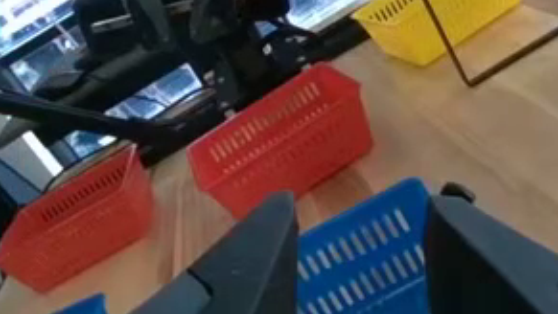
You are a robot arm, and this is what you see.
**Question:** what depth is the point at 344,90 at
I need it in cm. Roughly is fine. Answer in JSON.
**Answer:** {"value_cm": 53}

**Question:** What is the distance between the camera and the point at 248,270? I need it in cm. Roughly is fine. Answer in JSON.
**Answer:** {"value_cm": 8}

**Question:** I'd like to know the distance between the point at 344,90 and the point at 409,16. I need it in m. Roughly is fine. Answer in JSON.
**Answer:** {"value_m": 0.11}

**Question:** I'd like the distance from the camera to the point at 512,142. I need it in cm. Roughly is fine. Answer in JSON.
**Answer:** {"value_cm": 42}

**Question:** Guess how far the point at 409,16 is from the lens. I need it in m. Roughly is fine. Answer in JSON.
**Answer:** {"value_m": 0.58}

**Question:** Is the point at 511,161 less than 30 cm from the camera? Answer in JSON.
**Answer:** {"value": false}

